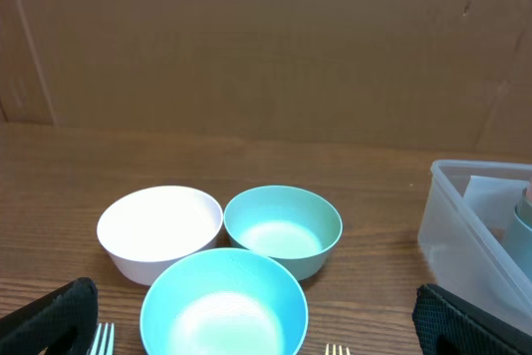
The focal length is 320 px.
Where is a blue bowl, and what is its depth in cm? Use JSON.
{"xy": [223, 310], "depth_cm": 27.8}
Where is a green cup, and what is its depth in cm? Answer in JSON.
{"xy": [283, 222], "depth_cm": 38.6}
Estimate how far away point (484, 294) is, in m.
0.243
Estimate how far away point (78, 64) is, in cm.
57.5
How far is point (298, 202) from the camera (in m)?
0.378
